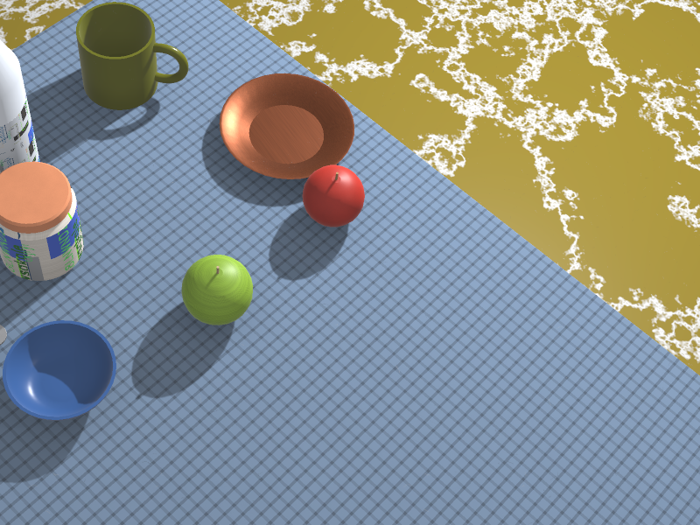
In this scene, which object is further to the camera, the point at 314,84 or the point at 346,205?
the point at 314,84

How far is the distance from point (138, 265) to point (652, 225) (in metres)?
1.278

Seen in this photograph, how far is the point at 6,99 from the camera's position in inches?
39.61

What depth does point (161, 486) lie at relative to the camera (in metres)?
1.019

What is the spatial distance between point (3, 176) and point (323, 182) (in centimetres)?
30.8

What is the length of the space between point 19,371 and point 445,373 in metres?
0.402

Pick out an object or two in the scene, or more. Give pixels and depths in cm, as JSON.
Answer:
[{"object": "plate", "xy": [286, 125], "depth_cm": 124.8}, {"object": "bowl", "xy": [59, 370], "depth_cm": 106.4}]

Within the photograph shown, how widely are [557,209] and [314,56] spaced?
0.576 m

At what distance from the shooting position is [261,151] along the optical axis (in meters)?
1.225

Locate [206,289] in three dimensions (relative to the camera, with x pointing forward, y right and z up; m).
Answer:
(1.064, -0.134, -0.025)

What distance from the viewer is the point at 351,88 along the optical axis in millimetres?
2250

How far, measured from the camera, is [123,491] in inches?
39.89

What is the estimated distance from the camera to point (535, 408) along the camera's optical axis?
1100 mm

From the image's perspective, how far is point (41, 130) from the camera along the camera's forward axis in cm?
121.4

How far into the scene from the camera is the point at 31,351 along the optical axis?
3.477ft

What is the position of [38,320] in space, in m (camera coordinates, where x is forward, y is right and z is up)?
(1.094, -0.299, -0.056)

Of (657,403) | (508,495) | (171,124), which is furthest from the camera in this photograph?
(171,124)

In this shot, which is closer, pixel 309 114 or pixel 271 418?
pixel 271 418
